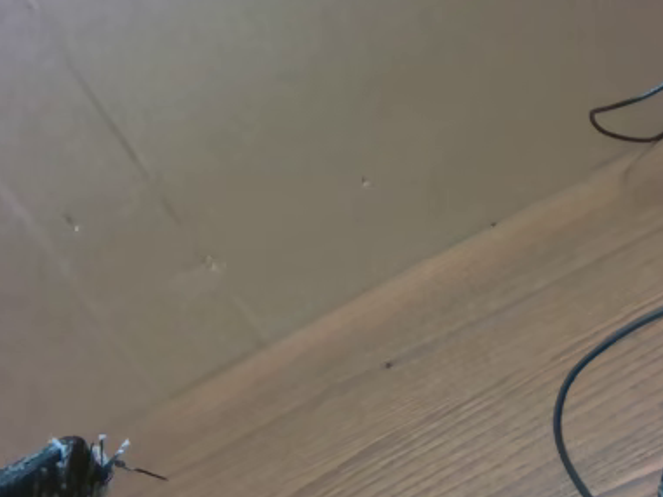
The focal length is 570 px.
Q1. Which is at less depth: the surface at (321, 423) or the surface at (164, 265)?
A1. the surface at (321, 423)

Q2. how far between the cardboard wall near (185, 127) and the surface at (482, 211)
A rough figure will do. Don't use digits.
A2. thirty-three centimetres

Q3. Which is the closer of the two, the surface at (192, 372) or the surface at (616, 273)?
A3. the surface at (616, 273)

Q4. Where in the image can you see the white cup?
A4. not in the image

